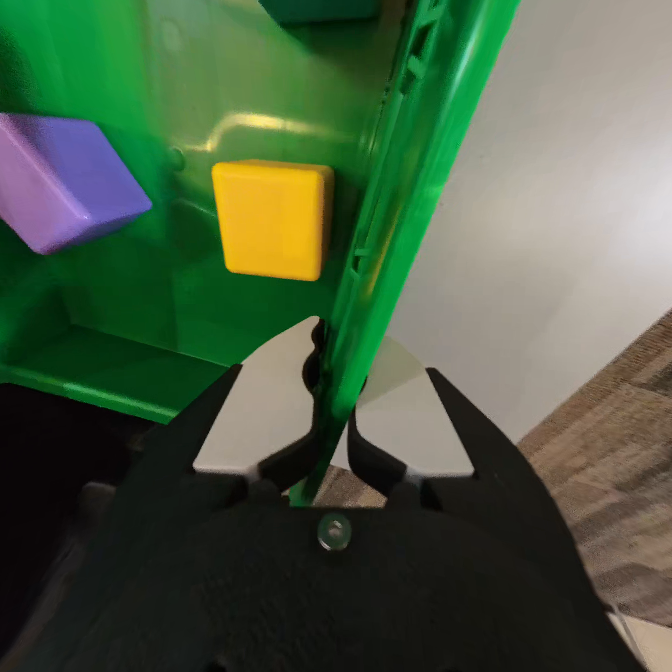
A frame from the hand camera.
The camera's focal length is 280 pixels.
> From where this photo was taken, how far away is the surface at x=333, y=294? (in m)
0.166
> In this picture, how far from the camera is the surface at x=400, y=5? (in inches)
4.0
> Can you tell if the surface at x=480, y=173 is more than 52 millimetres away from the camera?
Yes
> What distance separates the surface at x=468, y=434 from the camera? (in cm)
7.4
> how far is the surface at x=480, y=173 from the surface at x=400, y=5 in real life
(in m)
0.068
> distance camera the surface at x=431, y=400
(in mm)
84
